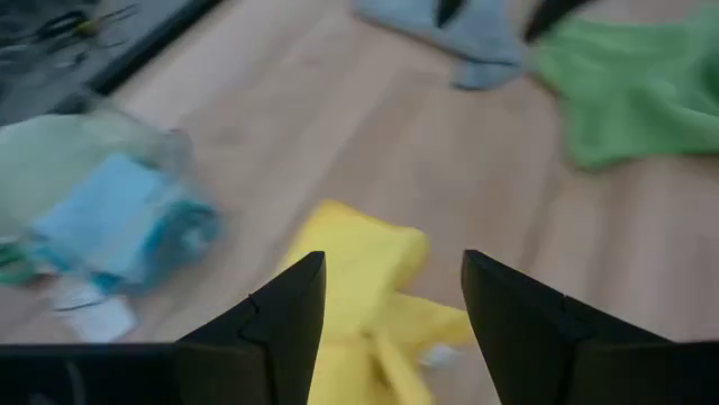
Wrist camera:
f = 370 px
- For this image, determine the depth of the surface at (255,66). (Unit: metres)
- About 0.439 metres
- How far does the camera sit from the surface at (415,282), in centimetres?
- About 28.1 centimetres
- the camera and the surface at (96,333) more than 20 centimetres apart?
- Yes
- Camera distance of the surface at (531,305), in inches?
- About 2.8 inches
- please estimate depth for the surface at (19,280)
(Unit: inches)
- About 11.5 inches
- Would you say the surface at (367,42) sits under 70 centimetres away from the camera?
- Yes
